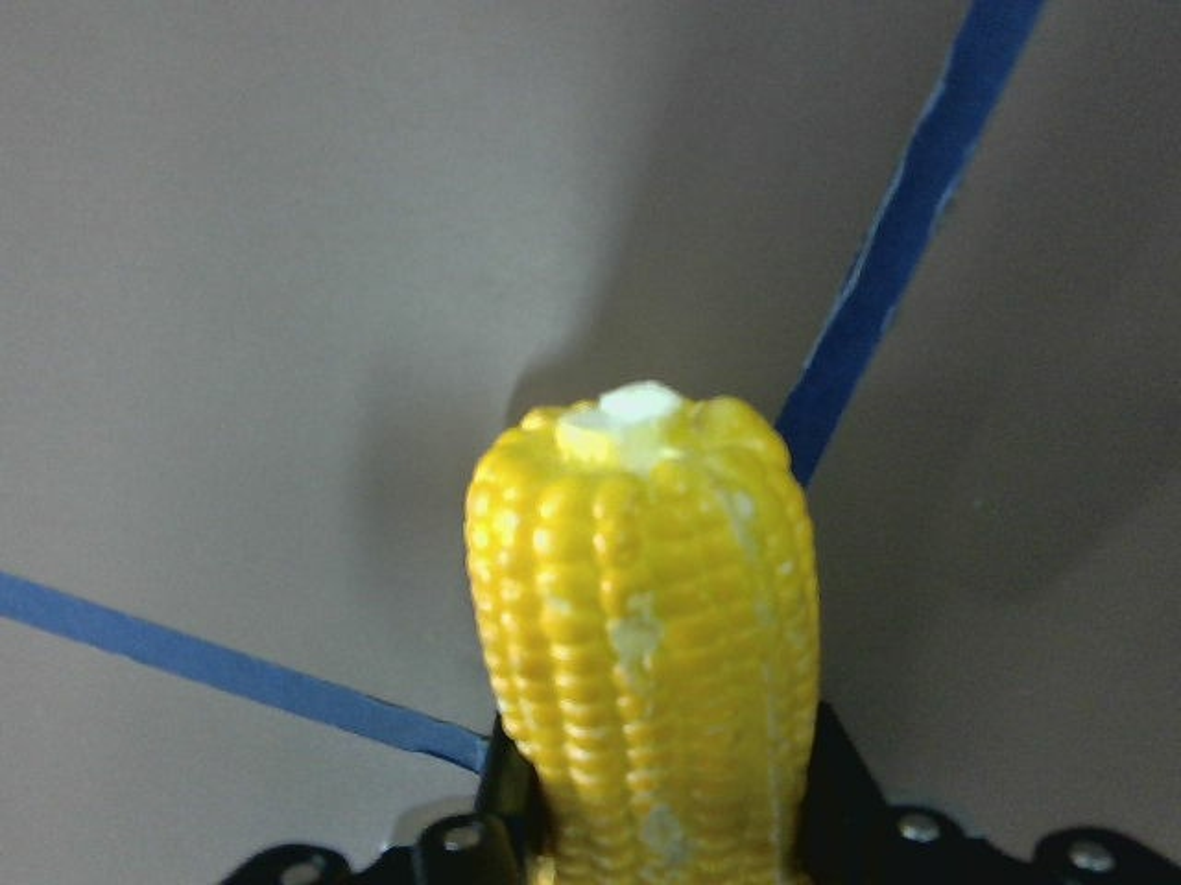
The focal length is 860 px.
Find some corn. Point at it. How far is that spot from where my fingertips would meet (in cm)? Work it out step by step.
Where the fingertips would meet: at (661, 752), depth: about 16.0 cm
Corn: at (641, 561), depth: about 11.2 cm
Ahead = object depth - fingertip depth = 11.2 - 16.0 = -4.8 cm
Right of the fingertips: about -0.6 cm
Down from the fingertips: about -4.2 cm
Straight-line distance = sqrt(ahead^2 + right^2 + down^2) = sqrt((-4.8)^2 + (-0.6)^2 + (-4.2)^2) = 6.4 cm
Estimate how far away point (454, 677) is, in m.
0.168
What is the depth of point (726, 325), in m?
0.144
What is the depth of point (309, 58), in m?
0.133
